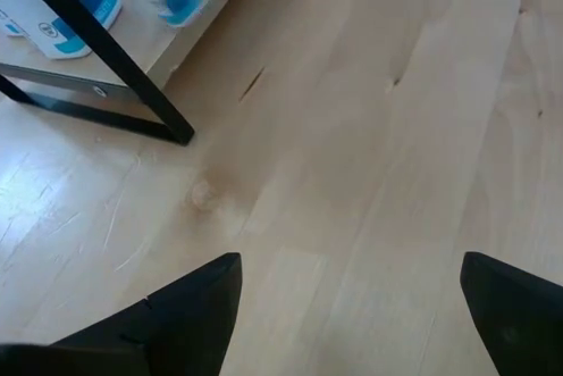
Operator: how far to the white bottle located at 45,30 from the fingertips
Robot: 8.1 inches.
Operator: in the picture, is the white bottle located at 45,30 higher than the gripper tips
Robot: Yes.
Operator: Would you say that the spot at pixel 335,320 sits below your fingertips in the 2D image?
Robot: Yes.
